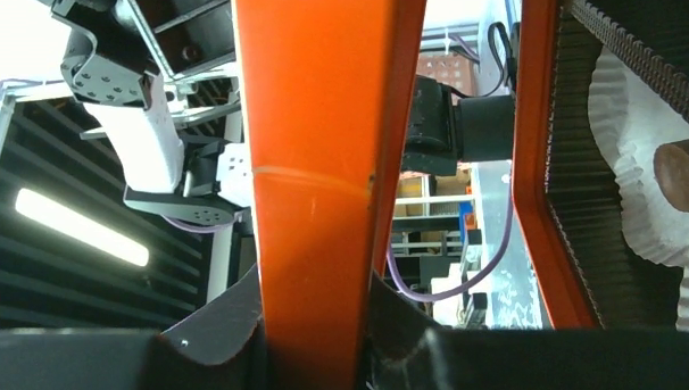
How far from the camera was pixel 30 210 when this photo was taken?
2141 millimetres

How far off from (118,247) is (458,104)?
2.695 metres

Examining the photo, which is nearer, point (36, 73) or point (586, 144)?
point (586, 144)

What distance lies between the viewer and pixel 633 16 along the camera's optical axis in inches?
6.05

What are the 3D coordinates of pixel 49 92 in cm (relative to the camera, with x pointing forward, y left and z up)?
(87.7, 54.6, 18.9)

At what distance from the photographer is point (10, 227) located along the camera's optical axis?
7.054 ft

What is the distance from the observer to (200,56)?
8.77 inches

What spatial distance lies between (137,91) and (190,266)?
3.502 m

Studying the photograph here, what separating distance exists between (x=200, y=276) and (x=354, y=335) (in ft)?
13.005

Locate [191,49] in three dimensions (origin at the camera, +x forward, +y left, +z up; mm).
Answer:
(221, 70, 67)

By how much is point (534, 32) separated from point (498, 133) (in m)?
0.244

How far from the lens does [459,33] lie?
0.791 meters

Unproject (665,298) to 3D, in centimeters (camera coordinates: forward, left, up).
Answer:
(19.2, -12.2, -3.9)

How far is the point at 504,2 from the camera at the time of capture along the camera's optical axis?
1.915 feet

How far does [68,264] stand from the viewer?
2.503 metres

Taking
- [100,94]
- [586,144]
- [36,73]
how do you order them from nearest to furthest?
[586,144], [100,94], [36,73]

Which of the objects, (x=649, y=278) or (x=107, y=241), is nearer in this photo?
(x=649, y=278)

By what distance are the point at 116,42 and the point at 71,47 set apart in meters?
0.039

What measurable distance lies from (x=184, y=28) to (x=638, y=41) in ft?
0.577

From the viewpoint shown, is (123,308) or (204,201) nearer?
(204,201)

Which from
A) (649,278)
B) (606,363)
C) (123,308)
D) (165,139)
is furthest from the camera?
(123,308)

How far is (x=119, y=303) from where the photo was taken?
2.926 m

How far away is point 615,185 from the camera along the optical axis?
0.245 metres
